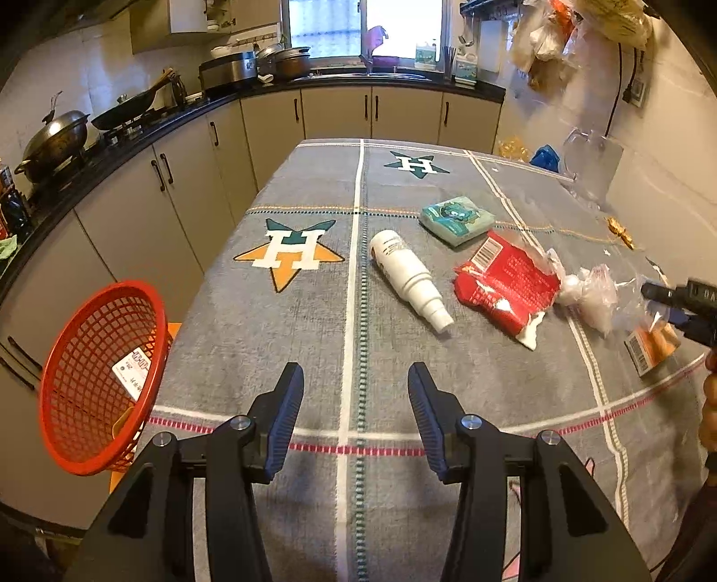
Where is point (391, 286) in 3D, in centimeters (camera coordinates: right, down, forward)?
(2.9, -0.9, 22.3)

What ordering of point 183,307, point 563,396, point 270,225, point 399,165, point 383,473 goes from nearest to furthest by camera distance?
point 383,473, point 563,396, point 270,225, point 399,165, point 183,307

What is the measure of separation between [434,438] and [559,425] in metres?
0.146

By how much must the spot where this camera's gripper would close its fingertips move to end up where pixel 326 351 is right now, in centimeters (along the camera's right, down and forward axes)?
(-2.1, 0.1, 5.3)

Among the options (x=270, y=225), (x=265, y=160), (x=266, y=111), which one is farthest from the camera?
(x=265, y=160)

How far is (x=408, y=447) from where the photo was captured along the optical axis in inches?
5.55

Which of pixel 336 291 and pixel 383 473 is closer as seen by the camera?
pixel 383 473

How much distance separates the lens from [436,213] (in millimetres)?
268

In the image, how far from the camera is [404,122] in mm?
1219

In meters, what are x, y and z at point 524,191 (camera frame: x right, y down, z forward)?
(0.276, -0.174, 0.367)

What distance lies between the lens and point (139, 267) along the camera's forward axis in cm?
69.4

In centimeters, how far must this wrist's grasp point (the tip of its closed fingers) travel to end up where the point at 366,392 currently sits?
4.2

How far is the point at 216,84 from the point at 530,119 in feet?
5.208

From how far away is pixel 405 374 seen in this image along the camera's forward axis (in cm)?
17.3

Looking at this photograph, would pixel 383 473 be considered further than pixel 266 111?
No

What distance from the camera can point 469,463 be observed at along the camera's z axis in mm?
62

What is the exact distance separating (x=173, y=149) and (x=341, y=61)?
137.6cm

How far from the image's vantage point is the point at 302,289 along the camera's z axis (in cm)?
21.9

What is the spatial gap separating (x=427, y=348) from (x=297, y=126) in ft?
4.921

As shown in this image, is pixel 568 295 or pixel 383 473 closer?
pixel 383 473

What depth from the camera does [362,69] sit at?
1.321 m

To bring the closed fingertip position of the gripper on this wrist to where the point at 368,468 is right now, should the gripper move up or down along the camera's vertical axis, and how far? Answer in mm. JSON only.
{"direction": "down", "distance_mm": 61}

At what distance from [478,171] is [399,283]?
0.339 metres

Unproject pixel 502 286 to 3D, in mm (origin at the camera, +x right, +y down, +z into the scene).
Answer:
(126, -9, 214)

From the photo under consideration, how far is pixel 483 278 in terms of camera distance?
217 mm

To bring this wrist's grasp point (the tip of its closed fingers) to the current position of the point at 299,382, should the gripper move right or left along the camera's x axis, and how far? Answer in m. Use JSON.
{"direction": "left", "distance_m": 0.024}

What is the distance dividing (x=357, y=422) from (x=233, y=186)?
1465 millimetres
